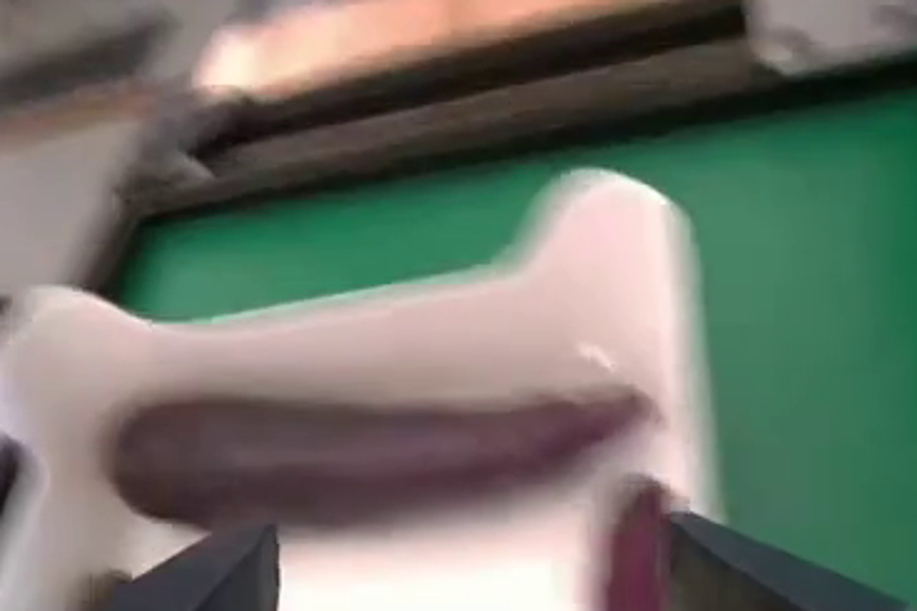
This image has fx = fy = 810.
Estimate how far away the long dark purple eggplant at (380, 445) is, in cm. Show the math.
Real span ≈ 3.1 cm
Edges: (380, 406), (382, 516)
Span in the image = √((382 - 380)² + (516 - 406)²) = 110 px
Distance from the camera = focal length × real span / span in the image = 810 × 3.1 / 110 = 22.8 cm
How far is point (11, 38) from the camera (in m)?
3.33
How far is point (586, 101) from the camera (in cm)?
30.0
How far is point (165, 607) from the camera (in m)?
0.08
